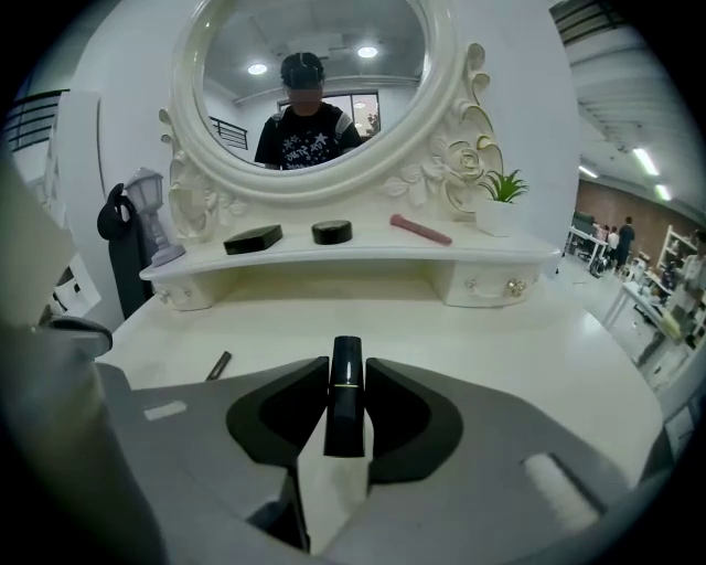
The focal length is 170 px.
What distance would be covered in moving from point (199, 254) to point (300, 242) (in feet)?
0.67

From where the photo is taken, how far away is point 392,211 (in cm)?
25.2

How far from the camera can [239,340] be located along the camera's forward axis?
18.3 centimetres

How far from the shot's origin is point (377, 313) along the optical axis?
21.1 centimetres

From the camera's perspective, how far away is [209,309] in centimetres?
23.9

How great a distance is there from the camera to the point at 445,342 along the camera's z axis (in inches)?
6.36

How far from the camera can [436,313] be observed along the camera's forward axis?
200 mm

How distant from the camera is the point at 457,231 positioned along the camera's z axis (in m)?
0.20

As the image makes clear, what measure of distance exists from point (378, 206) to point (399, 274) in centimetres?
12.1

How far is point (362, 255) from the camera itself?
0.561 ft

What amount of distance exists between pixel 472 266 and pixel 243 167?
0.36 m

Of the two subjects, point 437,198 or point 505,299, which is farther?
point 437,198

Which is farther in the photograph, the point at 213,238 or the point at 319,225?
the point at 213,238

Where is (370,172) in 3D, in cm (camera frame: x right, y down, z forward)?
(2.8, -15.2, 21.5)

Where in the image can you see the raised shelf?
[519,257]

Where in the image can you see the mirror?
(303, 83)

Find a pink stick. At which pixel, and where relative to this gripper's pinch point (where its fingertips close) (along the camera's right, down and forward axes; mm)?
(419, 231), offset (90, -110, 82)

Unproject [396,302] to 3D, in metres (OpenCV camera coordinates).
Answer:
(0.064, 0.034, 0.227)

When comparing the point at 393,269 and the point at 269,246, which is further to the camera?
the point at 393,269

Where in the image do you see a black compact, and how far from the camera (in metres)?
(252,240), 0.184 metres

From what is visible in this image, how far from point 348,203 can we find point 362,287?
0.14 metres

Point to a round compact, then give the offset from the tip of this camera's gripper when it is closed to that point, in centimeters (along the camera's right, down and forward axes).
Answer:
[332,233], offset (-1.3, -10.3, 7.3)

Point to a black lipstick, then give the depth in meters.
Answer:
[344, 398], 0.092 meters
